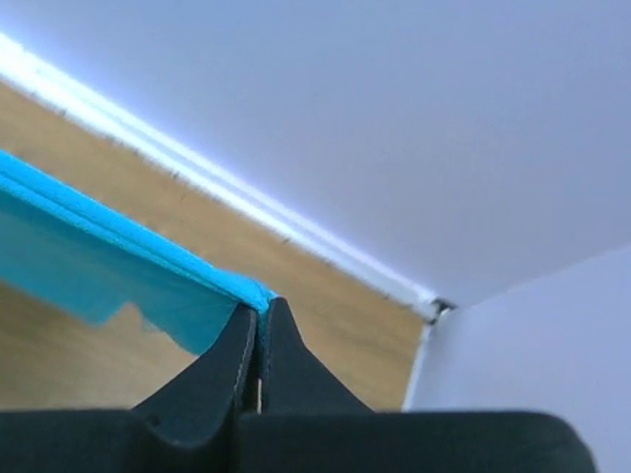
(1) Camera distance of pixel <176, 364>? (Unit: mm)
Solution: 516 mm
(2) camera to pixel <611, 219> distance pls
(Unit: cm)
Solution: 49.2 cm
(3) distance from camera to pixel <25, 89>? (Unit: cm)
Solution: 53.5 cm
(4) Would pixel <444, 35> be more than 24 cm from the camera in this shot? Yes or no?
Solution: yes
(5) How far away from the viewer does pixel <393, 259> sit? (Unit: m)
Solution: 0.631 m
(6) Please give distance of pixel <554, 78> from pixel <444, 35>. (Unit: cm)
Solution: 8.0 cm
